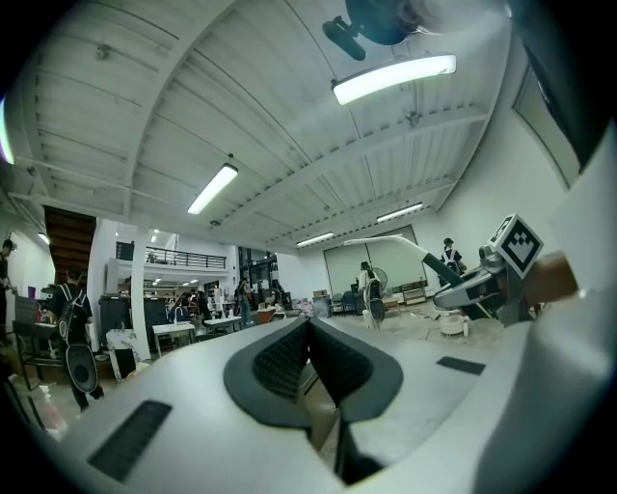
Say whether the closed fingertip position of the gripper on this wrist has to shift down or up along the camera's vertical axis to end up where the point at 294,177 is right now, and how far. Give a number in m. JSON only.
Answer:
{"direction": "up", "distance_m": 1.095}

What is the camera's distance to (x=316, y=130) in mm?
1433

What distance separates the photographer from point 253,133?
1322 mm

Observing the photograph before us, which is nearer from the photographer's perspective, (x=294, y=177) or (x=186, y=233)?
(x=294, y=177)

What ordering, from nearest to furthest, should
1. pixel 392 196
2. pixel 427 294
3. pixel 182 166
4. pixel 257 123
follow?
pixel 257 123, pixel 182 166, pixel 392 196, pixel 427 294

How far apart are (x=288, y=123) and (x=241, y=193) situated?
141.8cm

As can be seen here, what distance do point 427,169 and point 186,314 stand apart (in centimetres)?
589.0

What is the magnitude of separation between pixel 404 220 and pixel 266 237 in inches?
185.80

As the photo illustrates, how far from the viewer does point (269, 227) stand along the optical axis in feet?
12.481

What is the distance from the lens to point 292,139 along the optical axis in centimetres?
150.6

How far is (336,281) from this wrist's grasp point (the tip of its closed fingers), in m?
5.333

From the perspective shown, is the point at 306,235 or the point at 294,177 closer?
the point at 294,177

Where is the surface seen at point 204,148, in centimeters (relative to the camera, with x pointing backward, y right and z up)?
(-131.1, -120.2, 115.9)

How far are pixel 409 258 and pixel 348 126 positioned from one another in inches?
182.14

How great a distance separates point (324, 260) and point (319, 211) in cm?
227.7

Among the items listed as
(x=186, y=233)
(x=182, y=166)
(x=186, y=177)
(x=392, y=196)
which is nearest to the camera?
(x=182, y=166)

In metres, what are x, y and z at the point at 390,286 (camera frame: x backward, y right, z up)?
(-4.559, 2.898, -1.372)

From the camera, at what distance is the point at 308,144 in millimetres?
1612

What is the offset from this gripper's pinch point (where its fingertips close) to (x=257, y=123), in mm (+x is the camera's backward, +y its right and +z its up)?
(-1116, -527, 1347)

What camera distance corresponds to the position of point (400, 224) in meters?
4.568

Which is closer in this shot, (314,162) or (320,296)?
(314,162)

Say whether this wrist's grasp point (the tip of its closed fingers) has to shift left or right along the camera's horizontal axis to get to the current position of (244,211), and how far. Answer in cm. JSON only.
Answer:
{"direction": "left", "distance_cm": 118.7}

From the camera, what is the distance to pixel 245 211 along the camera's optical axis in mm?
2562

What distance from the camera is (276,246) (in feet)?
15.808

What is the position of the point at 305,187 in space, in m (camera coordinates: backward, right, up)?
(-2.452, -0.037, 1.035)

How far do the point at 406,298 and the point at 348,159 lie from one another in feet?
15.052

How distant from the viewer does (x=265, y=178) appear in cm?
205.9
